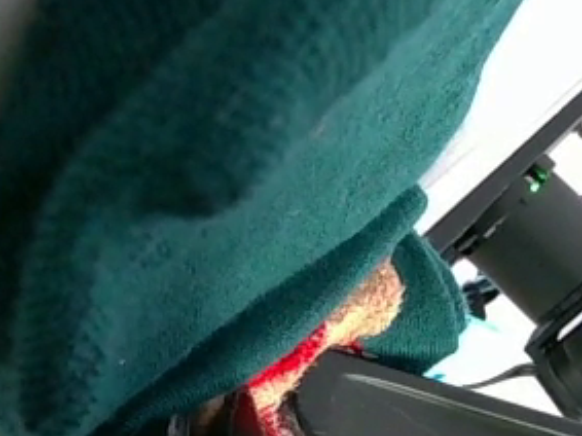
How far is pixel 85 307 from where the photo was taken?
0.097m

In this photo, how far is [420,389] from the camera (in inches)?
6.35

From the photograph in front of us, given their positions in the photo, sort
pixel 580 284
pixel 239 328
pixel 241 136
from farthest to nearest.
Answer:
pixel 580 284 → pixel 239 328 → pixel 241 136

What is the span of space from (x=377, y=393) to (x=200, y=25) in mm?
93

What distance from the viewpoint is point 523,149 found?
16.28 inches

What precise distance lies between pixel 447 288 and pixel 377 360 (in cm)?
2.1

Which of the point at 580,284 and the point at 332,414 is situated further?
the point at 580,284

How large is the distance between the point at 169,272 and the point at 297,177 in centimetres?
2.2

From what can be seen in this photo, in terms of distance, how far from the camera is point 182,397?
0.421ft

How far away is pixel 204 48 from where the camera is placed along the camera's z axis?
0.287ft

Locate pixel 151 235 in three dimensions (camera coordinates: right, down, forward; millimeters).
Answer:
(-17, 2, 96)

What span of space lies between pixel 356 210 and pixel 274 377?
34 millimetres

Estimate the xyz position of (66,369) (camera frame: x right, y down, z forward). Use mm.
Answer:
(-29, 20, 101)

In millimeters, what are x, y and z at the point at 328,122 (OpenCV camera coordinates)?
(4, -11, 100)

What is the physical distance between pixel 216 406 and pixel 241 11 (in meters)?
0.068

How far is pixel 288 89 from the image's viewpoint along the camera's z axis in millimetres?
89

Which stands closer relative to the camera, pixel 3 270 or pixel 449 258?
pixel 3 270

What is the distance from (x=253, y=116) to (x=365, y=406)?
0.086m

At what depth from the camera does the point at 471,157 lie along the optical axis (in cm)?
33.2

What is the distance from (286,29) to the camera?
0.088 meters

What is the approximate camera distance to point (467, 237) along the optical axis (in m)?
0.417

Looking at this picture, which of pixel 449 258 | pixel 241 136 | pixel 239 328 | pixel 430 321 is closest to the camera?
pixel 241 136

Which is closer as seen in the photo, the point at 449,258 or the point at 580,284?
the point at 580,284
